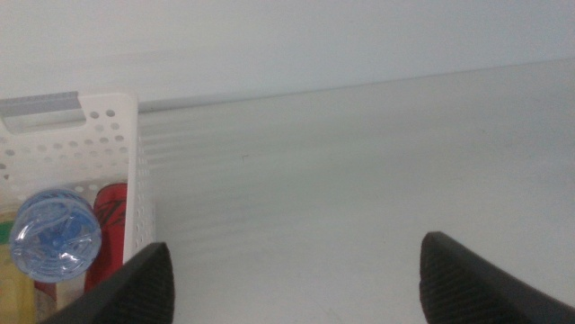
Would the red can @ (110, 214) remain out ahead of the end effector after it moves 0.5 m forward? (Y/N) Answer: N
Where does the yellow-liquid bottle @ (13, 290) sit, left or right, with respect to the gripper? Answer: left
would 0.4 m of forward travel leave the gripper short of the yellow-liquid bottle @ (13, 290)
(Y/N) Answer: N
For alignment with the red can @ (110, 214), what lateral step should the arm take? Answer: 0.170 m left
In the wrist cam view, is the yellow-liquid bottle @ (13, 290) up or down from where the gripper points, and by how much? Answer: 0.138 m down
